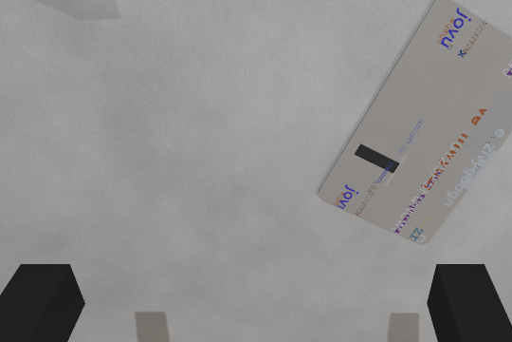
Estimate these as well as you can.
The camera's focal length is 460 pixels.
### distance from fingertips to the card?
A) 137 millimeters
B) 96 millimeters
B

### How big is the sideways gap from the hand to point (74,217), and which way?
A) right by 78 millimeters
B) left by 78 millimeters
B

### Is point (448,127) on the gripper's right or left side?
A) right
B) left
A

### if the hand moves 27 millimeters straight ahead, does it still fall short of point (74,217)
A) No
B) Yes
B

